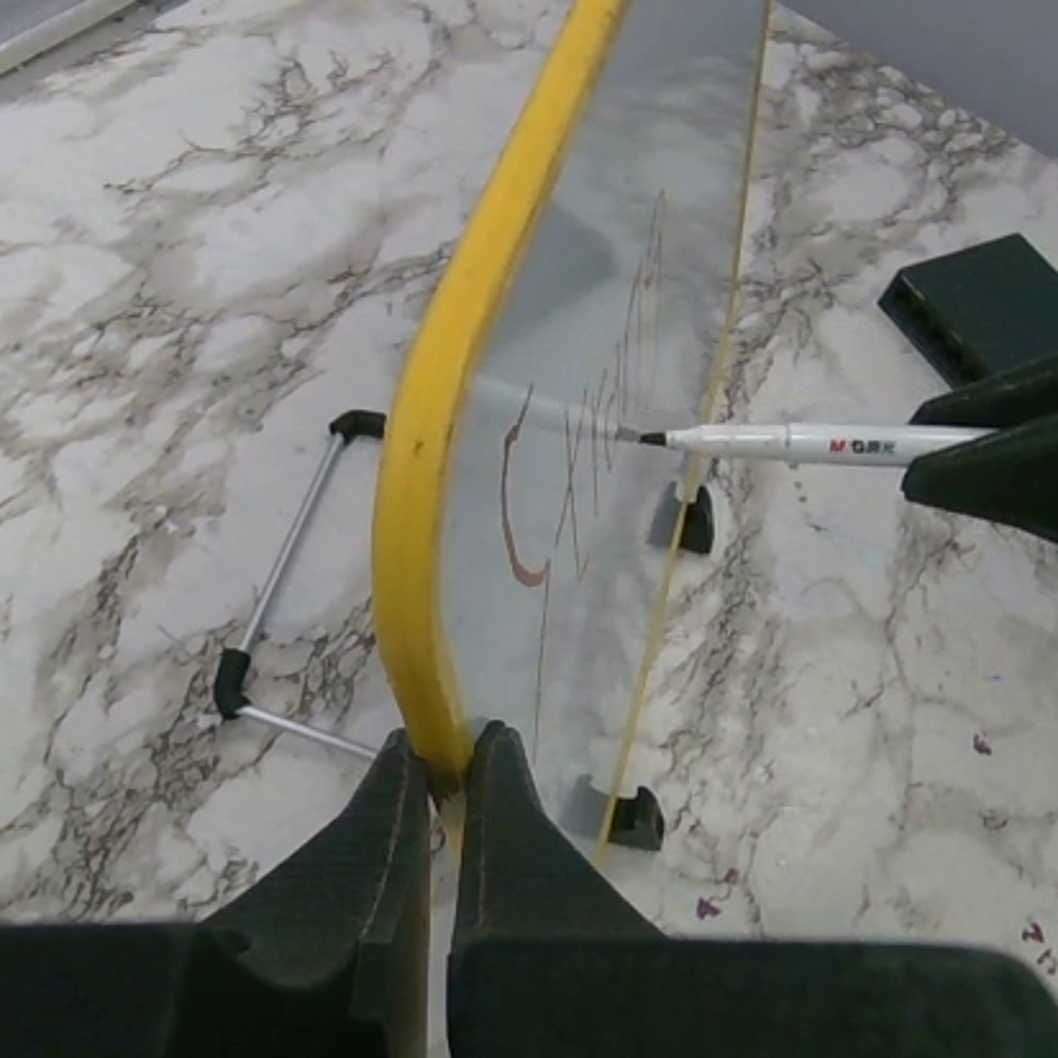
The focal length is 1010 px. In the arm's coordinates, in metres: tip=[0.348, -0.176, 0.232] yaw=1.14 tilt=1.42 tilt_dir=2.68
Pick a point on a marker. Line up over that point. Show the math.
Marker: pixel (754, 441)
Where the gripper would land: (457, 754)
Offset right in the image ≈ 0.074 m
Offset up in the image ≈ 0.101 m
Image right, in the arm's axes = (cos(yaw), sin(yaw)) = (cos(1.14), sin(1.14)) = (0.418, 0.909)
Image up, in the arm's axes = (-sin(yaw), cos(yaw)) = (-0.909, 0.418)
Move = offset right × image right + offset up × image up = 0.074 × (0.418, 0.909) + 0.101 × (-0.909, 0.418) = (-0.061, 0.109) m
Target = tip + move = (0.348, -0.176) + (-0.061, 0.109) = (0.287, -0.067) m
Distance to move = √((-0.061)² + 0.109²) = 0.125 m
Already lined up (within 0.02 m)? 0.125 ≥ 0.02, so no
